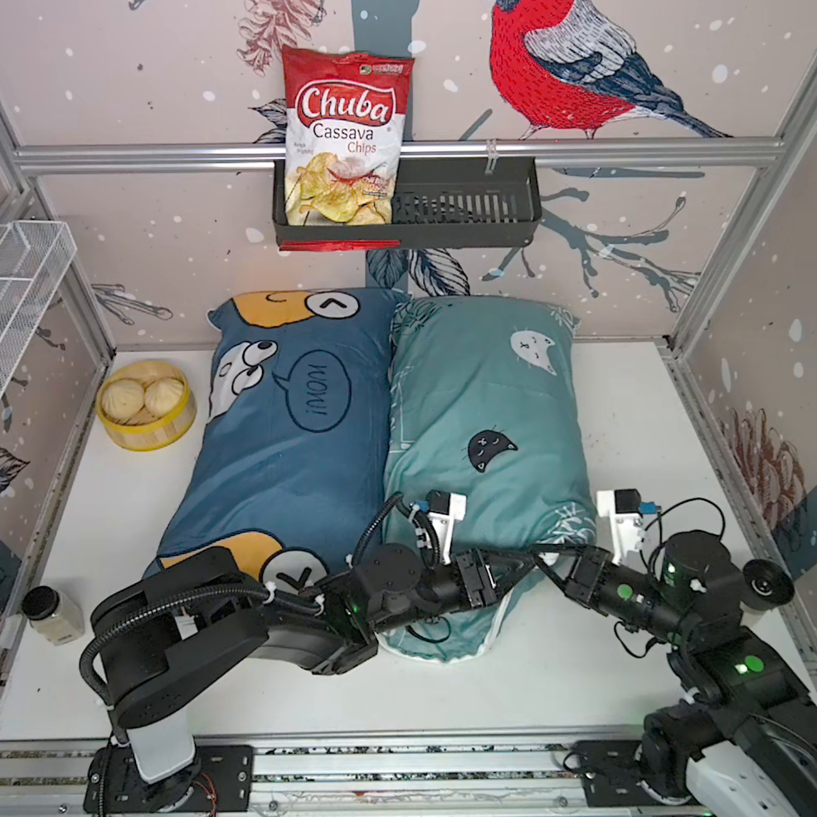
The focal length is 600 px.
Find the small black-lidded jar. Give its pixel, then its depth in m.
(41, 600), 0.800 m
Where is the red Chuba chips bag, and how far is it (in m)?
(347, 114), 0.842 m
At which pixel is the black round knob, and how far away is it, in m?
(762, 584), 0.789 m
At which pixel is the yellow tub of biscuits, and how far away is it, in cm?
(143, 406), 108.6 cm
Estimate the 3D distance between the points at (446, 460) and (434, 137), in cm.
51.3
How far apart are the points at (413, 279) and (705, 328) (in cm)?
59.3
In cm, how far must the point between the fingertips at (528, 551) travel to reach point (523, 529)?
4.9
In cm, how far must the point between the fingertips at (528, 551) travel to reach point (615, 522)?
11.0
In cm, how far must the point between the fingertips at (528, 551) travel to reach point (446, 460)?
18.0
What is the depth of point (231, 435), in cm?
93.3
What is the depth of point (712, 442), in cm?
111.7
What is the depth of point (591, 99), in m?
0.91
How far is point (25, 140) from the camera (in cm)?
94.2
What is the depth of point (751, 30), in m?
0.84
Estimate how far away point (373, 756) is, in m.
0.78
